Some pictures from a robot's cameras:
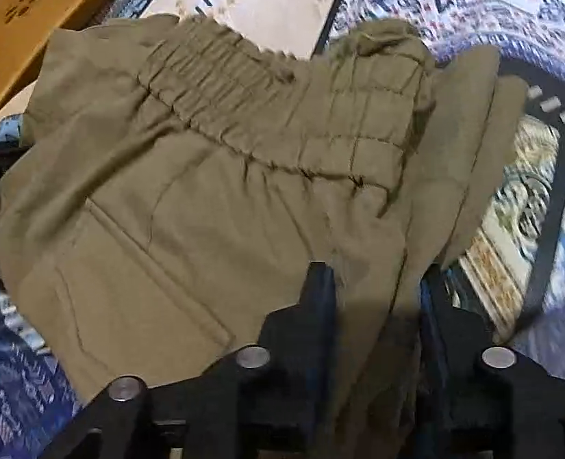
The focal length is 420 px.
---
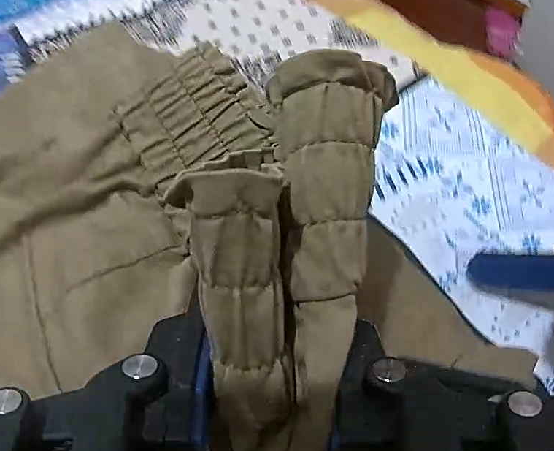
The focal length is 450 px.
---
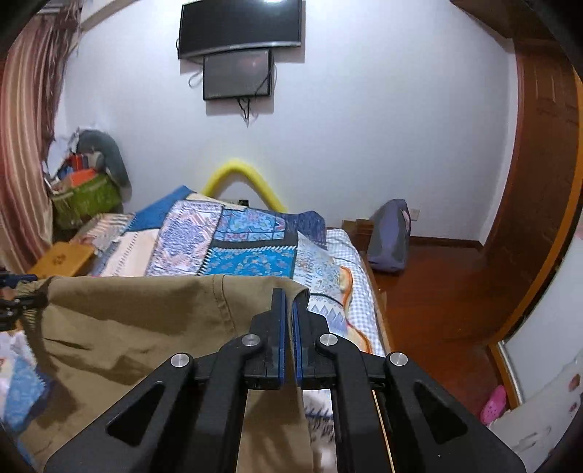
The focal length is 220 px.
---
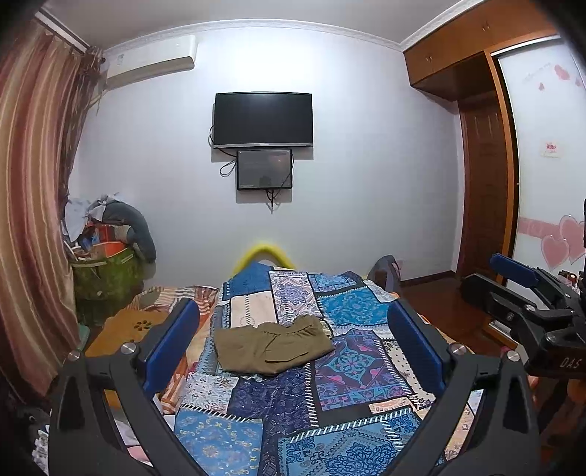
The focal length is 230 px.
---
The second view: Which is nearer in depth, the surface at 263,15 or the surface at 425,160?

the surface at 425,160

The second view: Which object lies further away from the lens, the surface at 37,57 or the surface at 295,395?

the surface at 37,57

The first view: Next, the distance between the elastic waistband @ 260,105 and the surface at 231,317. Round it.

approx. 10cm

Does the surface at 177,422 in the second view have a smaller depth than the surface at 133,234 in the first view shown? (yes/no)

yes

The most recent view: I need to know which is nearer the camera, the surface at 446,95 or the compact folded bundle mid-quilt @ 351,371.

the compact folded bundle mid-quilt @ 351,371

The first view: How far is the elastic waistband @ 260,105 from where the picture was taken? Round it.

approx. 19cm

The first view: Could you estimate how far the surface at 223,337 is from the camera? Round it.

approx. 15cm

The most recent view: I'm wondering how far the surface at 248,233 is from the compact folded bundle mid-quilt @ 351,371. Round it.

approx. 137cm

